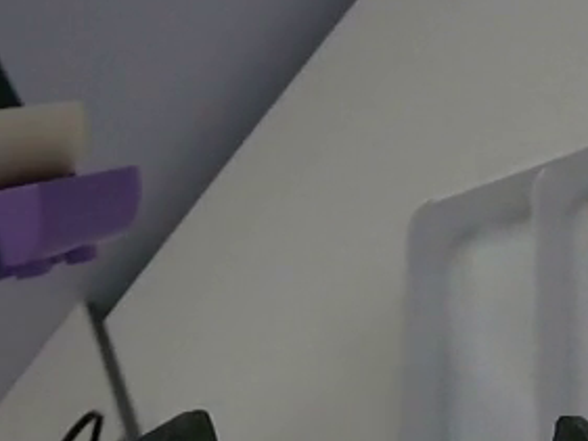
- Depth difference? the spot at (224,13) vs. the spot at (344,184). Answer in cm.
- That's about 11.8cm.
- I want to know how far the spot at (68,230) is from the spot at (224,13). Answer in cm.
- I get 55.0cm.
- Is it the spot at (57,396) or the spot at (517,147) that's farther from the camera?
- The spot at (57,396).
